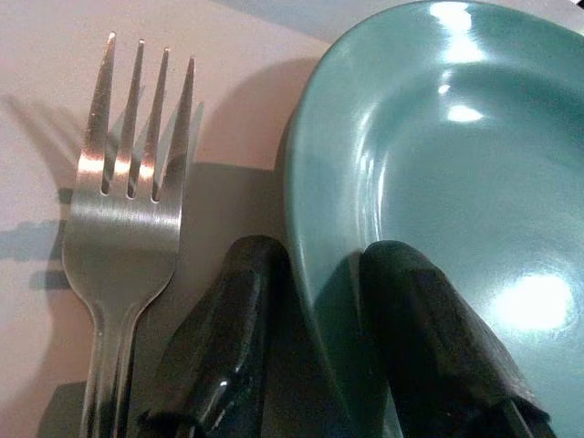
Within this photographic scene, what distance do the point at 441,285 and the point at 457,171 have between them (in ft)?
0.23

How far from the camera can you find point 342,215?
0.315 feet

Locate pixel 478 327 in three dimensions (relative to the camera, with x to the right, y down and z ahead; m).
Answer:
(0.032, 0.019, 0.065)

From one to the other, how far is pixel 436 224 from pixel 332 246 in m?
0.04

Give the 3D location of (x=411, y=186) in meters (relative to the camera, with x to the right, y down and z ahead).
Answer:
(0.038, -0.010, 0.121)

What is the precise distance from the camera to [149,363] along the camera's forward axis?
0.278ft

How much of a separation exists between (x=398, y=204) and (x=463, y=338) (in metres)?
0.06

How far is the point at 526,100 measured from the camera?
152 millimetres

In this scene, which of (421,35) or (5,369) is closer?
(5,369)

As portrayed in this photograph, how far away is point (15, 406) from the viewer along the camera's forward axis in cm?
7.4

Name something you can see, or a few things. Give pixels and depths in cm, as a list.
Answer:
- silver fork [127,210]: 9.2 cm

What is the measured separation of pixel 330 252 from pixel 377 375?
2.9 centimetres

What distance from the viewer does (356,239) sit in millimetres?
97

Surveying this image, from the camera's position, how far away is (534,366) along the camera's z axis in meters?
0.10

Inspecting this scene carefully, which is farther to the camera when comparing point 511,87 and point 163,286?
point 511,87

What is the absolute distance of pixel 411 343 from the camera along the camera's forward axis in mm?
67

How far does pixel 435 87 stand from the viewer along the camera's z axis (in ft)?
0.44
